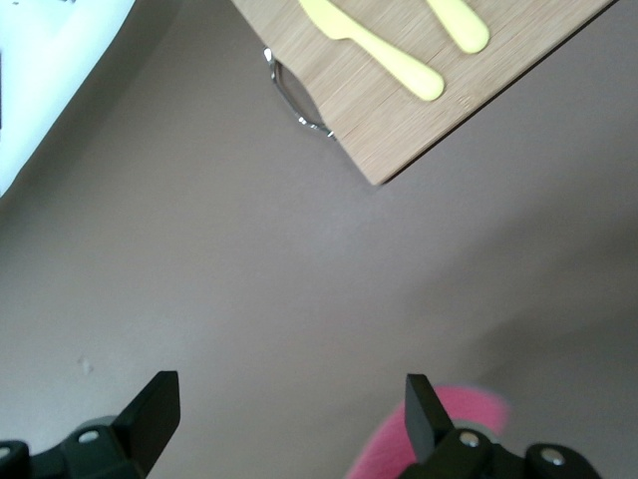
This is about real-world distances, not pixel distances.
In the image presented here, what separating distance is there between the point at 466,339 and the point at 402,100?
22.2cm

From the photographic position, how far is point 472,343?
35.3 centimetres

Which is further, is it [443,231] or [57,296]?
[57,296]

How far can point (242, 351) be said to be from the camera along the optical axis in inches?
17.81

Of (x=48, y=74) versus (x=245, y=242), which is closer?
(x=245, y=242)

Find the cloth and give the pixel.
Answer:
[478, 417]

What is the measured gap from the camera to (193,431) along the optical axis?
50.3 cm

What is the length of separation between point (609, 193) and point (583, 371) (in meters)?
0.15

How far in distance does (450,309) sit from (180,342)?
1.085 ft

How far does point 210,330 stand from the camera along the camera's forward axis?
0.47m

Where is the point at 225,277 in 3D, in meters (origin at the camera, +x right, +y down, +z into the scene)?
(-0.110, 0.042, 0.444)

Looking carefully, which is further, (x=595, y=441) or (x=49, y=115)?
(x=49, y=115)

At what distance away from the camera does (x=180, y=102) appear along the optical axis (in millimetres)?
429

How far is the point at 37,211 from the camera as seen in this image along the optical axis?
0.55 metres

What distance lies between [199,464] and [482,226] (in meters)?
0.47

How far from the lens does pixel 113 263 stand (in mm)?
510

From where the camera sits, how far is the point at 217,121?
16.34 inches

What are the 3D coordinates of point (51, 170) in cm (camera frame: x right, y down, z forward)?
(-37.2, -9.8, 52.6)
